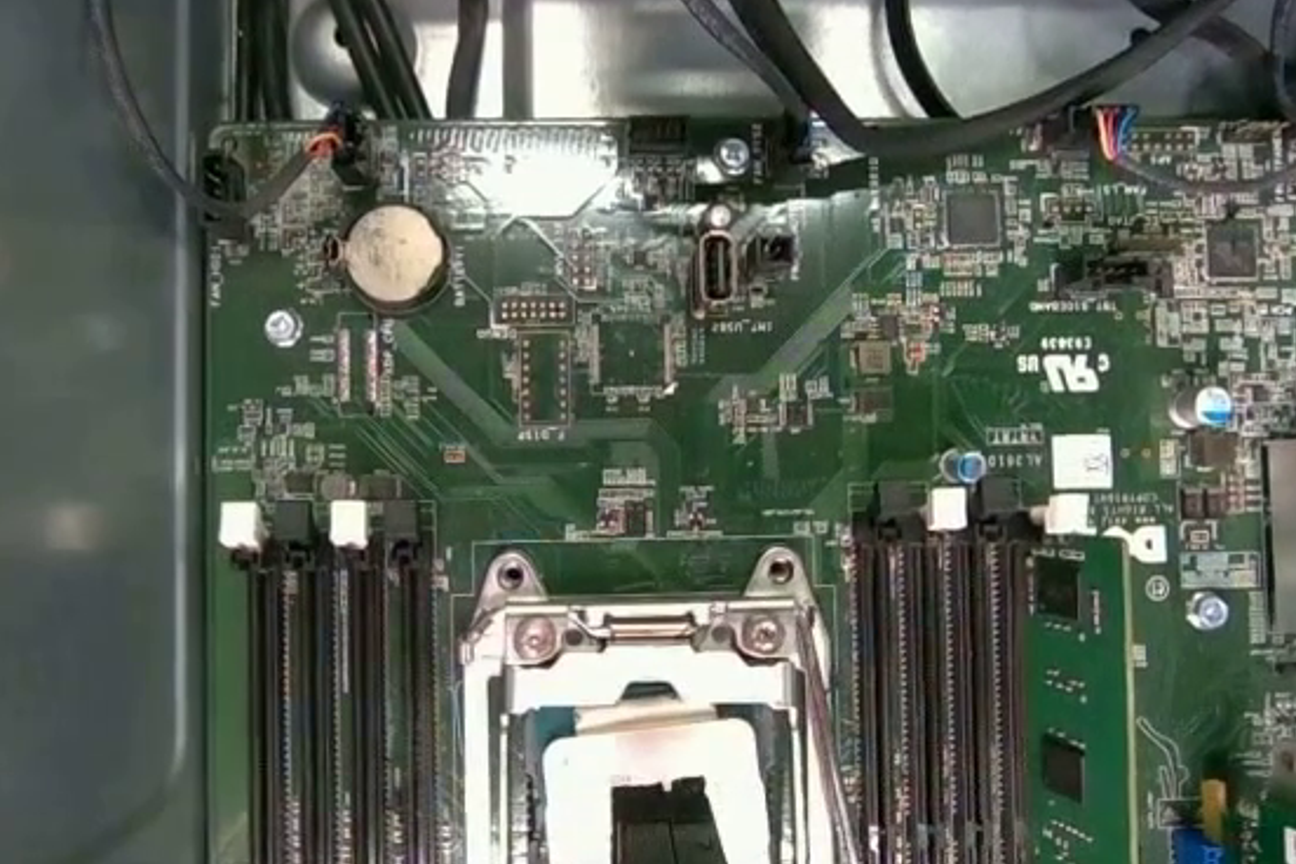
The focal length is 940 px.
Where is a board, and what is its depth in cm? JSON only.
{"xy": [1008, 313], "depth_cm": 20.0}
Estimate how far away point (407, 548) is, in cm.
17.8
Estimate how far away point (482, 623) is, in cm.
18.8
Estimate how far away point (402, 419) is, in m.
0.19
